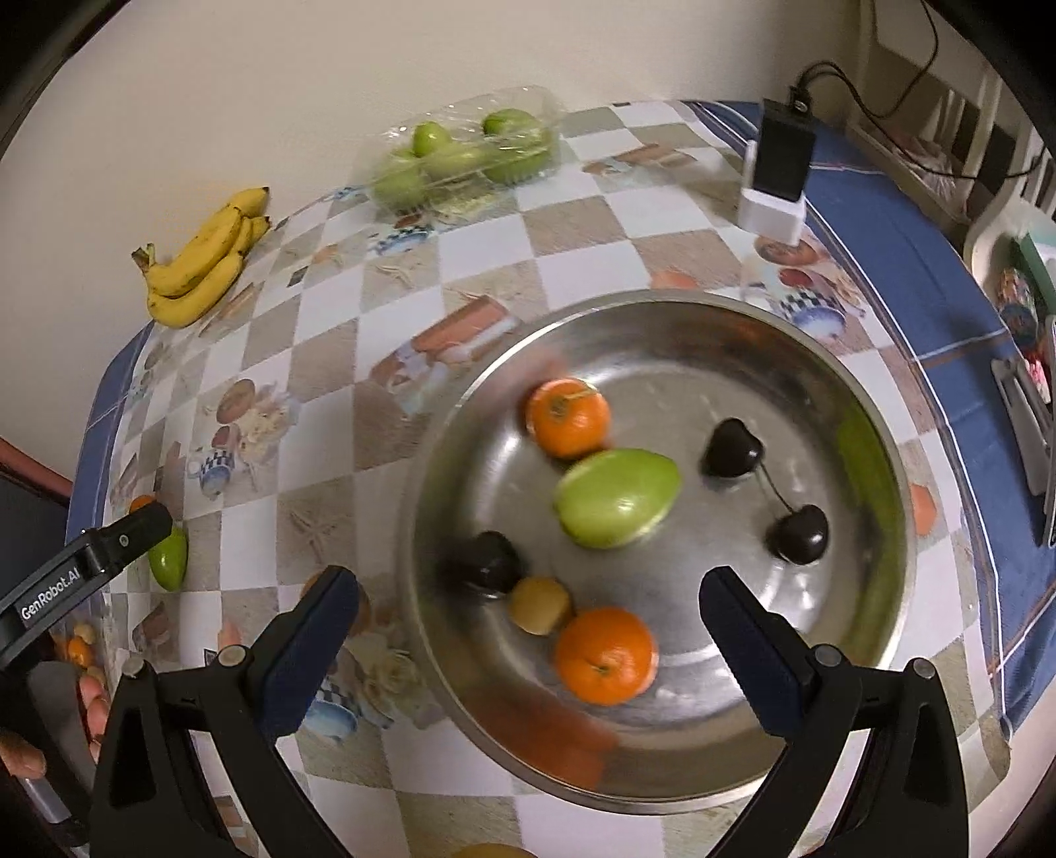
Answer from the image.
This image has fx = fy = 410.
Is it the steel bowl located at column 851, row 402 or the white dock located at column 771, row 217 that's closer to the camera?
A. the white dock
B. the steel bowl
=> B
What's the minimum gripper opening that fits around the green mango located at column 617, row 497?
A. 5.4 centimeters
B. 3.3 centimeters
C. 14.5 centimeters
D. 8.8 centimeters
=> A
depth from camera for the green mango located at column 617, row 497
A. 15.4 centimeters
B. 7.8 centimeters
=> A
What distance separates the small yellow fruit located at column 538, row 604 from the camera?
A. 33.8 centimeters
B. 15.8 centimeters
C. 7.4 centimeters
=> B
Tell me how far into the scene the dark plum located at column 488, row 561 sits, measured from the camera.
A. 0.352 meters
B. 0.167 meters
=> B
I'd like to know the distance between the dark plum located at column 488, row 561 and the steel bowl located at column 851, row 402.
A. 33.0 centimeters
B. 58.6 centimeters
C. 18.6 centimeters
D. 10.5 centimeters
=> C
